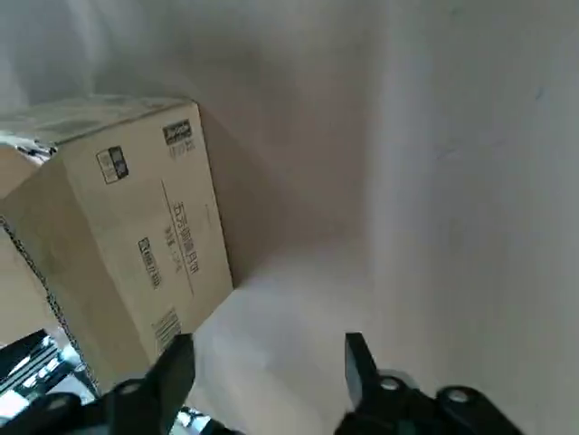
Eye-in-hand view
Camera frame vertical offset sign from the gripper axis for the box at pixel column 115, row 226: Up.
depth of the box at pixel column 115, row 226: 15.5 inches.
gripper lateral delta to the box at pixel column 115, row 226: Left by 7.5 inches.
